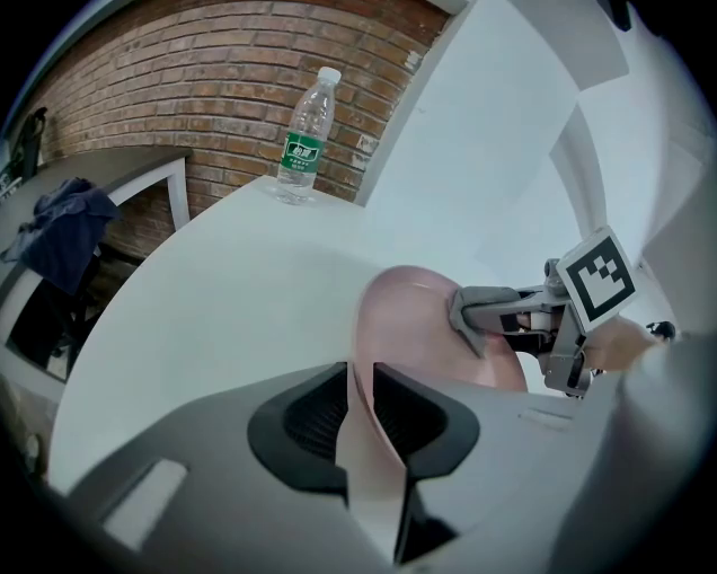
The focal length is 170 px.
**Question:** Hey, which is nearer the camera, the point at (394, 315) or the point at (312, 218)?
**Answer:** The point at (394, 315)

**Question:** Which has the larger distance to the camera, the point at (260, 270) or the point at (392, 205)?
**Answer:** The point at (392, 205)

**Question:** I want to know how far the point at (260, 270) is from the point at (394, 315).
**Answer:** 0.143 m

**Question:** Please report the distance between the lens and the point at (219, 195).
**Answer:** 0.489 m

**Question:** How far away from the viewer does the point at (407, 222) sit?
**Answer:** 0.432 m

**Question:** Report the point-to-point distance between the point at (407, 222) and the point at (392, 205).
**Answer:** 0.064 m

**Question:** please estimate depth for the point at (248, 213)
**Answer:** 0.212 m

